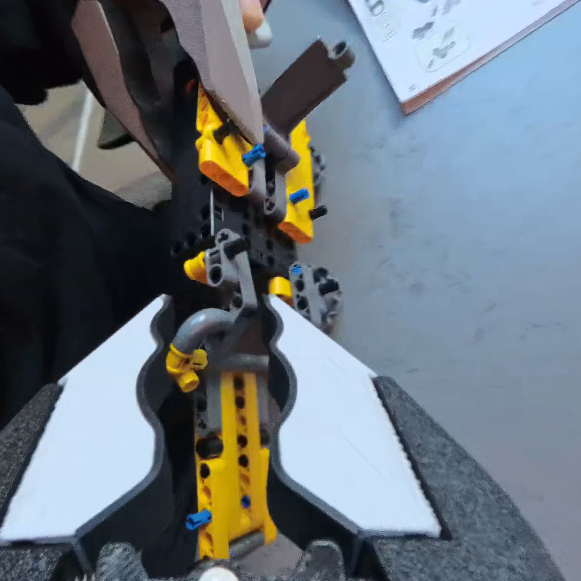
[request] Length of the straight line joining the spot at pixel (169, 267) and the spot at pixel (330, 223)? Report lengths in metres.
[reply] 0.17 m
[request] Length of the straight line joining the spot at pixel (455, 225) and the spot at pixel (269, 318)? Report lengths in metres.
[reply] 0.12 m
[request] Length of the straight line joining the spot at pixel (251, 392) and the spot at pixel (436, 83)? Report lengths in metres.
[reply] 0.18 m
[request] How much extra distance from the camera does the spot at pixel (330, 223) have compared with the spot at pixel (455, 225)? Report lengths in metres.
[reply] 0.03 m
